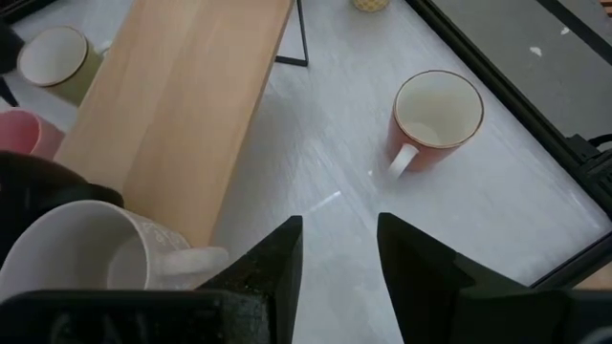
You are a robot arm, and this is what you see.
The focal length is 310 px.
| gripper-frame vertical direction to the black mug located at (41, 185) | down |
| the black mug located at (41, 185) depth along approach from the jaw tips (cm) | 12.5 |
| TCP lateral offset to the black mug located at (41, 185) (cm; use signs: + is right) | -21.9 |
